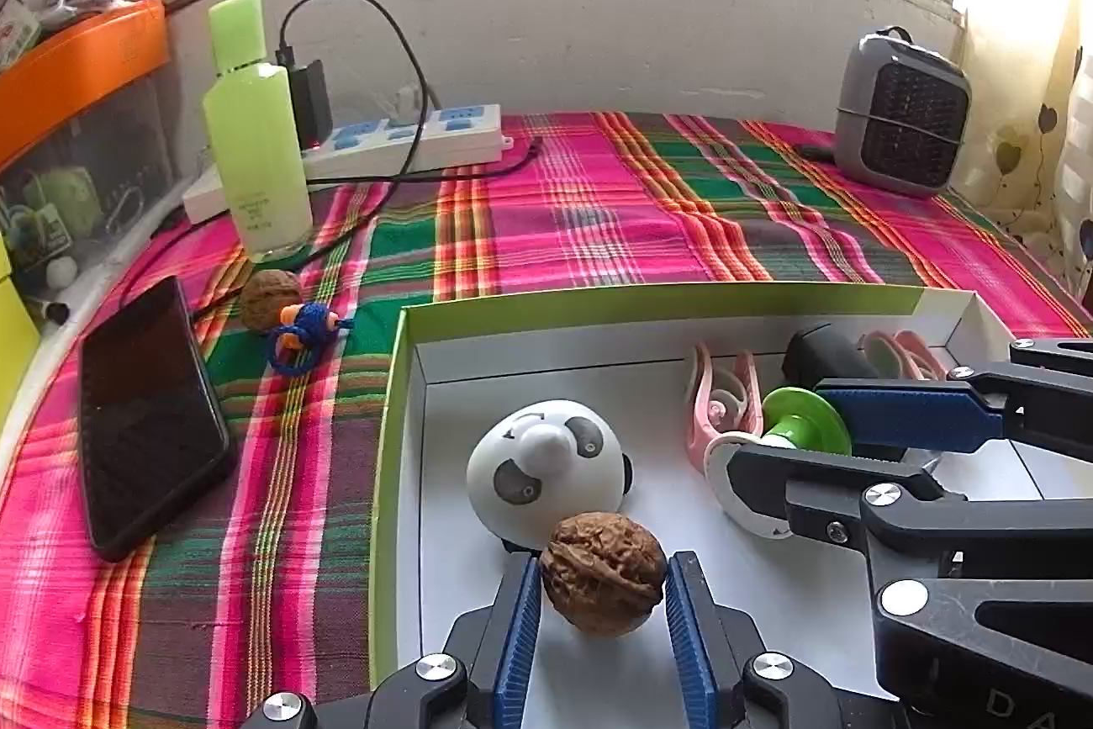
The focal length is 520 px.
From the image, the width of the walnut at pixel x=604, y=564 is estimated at 28 millimeters.
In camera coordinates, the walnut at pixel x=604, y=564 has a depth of 109 millimeters.
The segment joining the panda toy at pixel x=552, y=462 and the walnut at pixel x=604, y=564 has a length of 36 millimeters.
